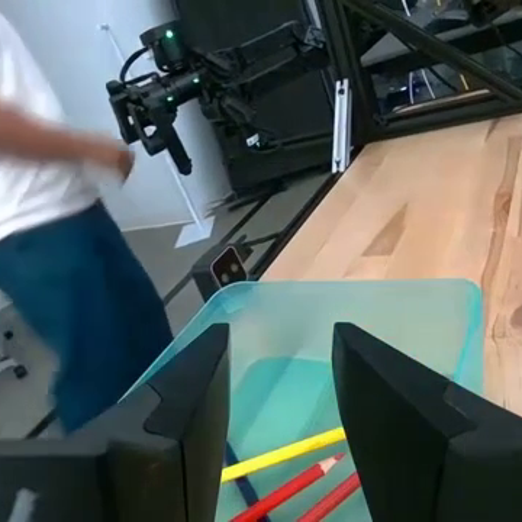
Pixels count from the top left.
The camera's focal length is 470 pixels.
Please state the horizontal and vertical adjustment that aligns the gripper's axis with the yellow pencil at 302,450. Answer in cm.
Go 2.5 cm right and 14.9 cm down.
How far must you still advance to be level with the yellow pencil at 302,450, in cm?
About 12.7 cm.
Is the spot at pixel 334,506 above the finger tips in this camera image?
No.
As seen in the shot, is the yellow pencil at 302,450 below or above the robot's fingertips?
The yellow pencil at 302,450 appears below the robot's fingertips in the shot.
